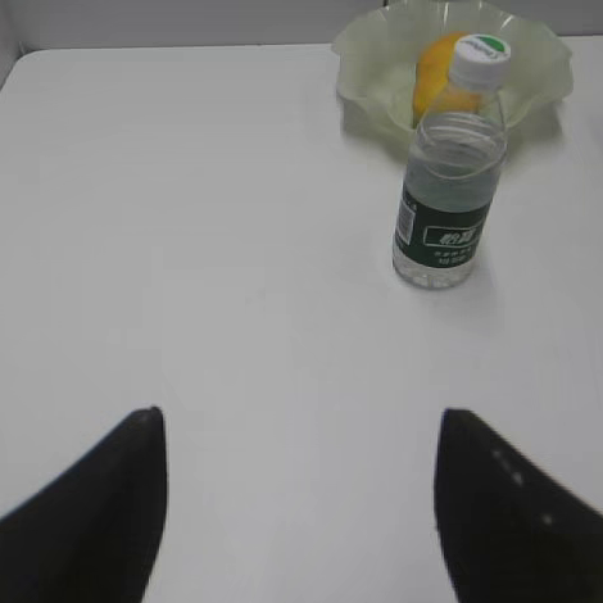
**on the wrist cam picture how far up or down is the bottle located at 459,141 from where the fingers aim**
Up: 22 mm

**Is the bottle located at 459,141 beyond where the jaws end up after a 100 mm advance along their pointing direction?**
Yes

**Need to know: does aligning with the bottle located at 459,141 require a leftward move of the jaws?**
No

